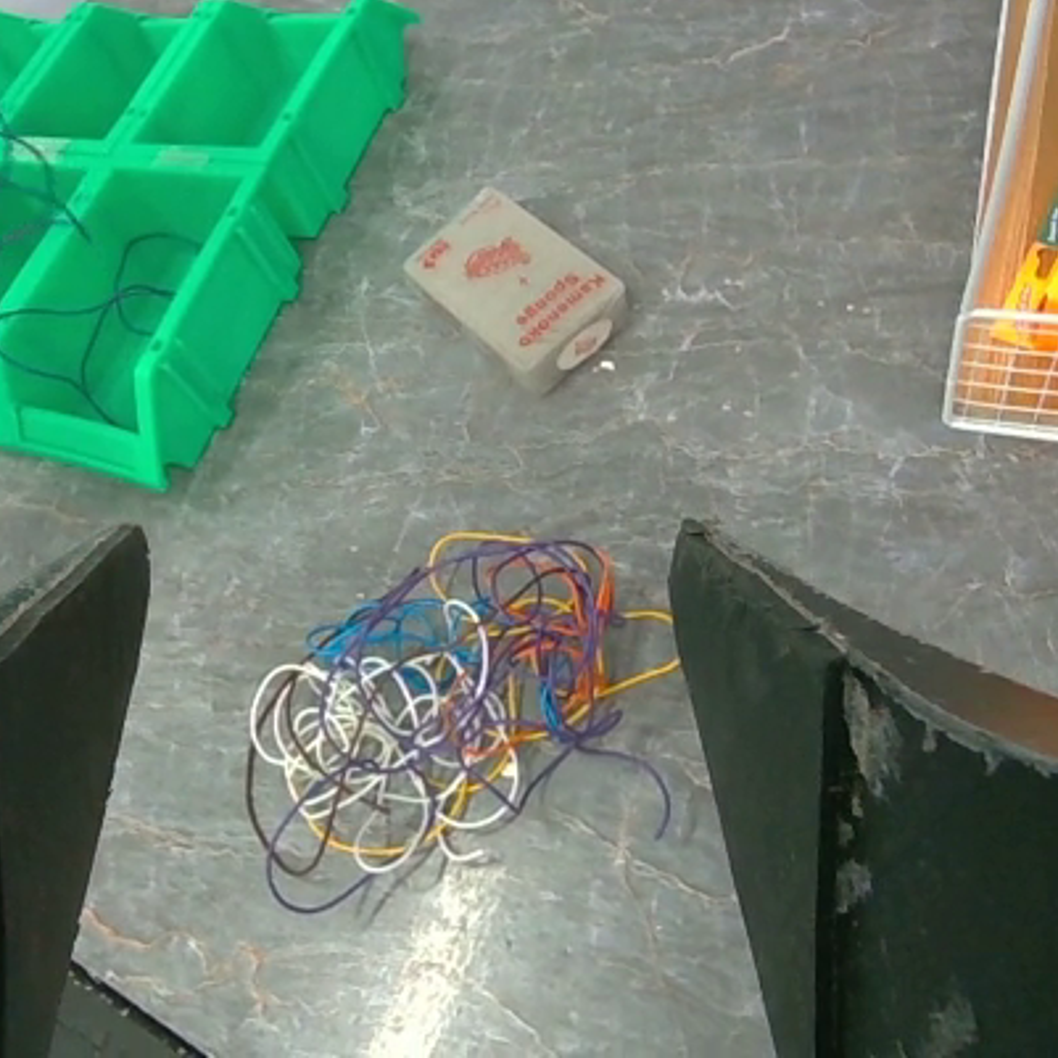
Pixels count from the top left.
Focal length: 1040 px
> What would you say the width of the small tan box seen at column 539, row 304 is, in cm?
It measures about 6.8 centimetres.
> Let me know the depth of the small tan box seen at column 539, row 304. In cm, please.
I'd say 51.6 centimetres.
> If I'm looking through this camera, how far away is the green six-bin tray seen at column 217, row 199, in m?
About 0.596 metres.
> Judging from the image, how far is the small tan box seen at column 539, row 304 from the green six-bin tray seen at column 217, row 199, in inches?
Somewhere around 8.1 inches.
